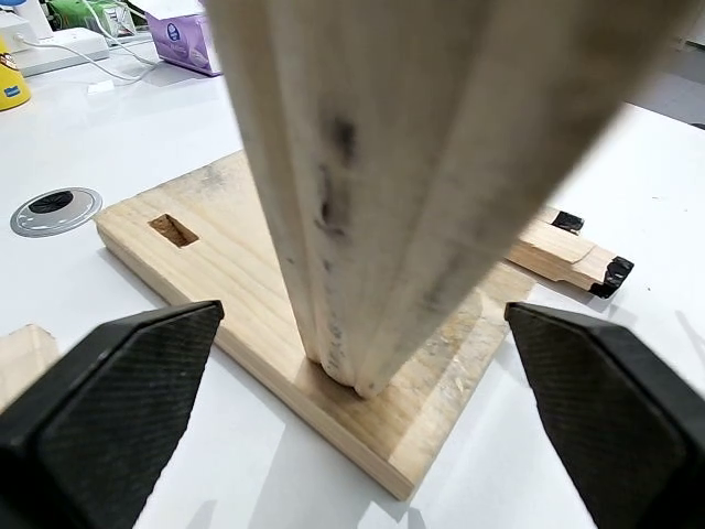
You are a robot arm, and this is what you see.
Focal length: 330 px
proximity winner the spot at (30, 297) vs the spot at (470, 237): the spot at (470, 237)
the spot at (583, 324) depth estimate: 67 millimetres
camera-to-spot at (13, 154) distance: 302 millimetres
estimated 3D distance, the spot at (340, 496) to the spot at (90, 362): 112 millimetres
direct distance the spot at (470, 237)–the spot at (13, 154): 436 millimetres
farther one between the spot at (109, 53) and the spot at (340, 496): the spot at (109, 53)
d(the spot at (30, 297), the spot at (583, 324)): 268 millimetres
